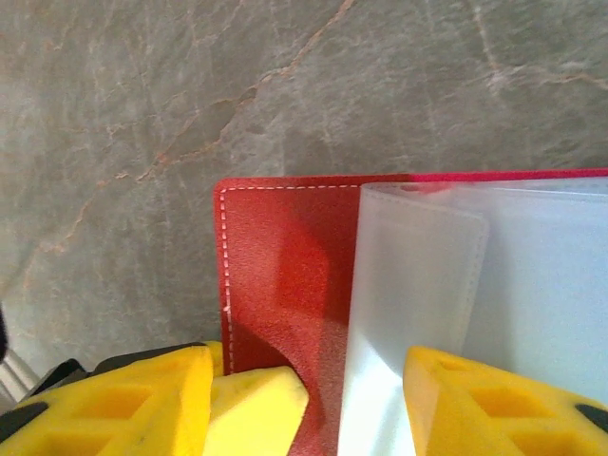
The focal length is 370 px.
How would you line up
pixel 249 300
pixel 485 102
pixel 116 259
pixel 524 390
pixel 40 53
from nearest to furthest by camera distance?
pixel 524 390
pixel 485 102
pixel 249 300
pixel 116 259
pixel 40 53

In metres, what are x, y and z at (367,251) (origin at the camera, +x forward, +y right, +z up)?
(0.102, 0.016, -0.007)

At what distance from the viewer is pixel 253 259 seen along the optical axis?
0.12 m

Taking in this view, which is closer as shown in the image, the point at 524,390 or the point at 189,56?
the point at 524,390

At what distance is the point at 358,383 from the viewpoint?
106mm

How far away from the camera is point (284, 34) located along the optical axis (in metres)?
0.13

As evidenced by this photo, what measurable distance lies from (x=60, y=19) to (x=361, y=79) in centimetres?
25.5

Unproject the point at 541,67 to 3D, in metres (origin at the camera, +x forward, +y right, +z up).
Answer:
(0.083, 0.053, 0.035)

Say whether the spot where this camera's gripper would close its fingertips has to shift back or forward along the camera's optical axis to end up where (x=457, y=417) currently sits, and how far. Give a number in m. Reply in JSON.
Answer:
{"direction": "back", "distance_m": 0.030}

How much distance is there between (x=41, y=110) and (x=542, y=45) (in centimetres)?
33.4

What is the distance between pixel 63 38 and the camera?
0.827 feet

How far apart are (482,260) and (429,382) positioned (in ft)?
0.10

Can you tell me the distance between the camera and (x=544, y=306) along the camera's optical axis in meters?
0.08

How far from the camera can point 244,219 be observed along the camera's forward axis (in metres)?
0.12

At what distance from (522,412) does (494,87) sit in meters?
0.07

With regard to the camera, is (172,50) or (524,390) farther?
(172,50)

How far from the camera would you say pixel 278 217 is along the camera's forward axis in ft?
0.38

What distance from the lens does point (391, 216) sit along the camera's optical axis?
98mm

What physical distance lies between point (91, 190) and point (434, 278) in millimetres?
224

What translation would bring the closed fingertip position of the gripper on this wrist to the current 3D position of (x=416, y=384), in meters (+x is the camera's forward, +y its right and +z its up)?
(-0.009, 0.024, -0.001)

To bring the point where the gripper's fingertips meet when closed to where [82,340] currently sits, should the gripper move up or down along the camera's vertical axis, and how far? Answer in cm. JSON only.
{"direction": "down", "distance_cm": 4.6}

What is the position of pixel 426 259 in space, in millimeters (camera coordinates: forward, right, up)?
(94, 30, -9)

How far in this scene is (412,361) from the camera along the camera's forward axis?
8.6cm

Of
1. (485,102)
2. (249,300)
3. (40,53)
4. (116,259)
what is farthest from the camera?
(40,53)

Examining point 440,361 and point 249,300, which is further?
point 249,300

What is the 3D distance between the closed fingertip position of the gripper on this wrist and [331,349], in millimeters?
21

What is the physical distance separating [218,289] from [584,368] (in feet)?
0.42
